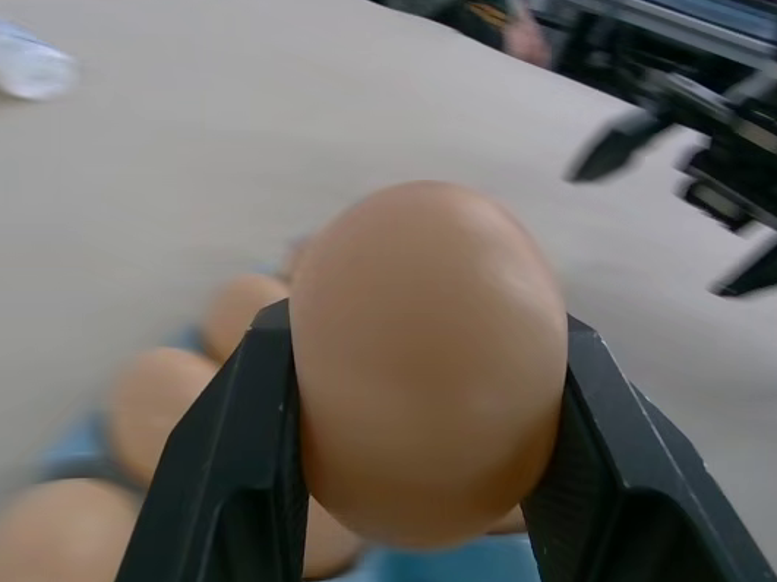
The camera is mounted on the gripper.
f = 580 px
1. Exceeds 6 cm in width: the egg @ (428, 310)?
nope
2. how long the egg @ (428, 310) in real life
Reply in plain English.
The object referred to as the egg @ (428, 310) is roughly 4.6 cm long.
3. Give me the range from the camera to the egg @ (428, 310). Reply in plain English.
The egg @ (428, 310) sits 6.6 cm from the camera.
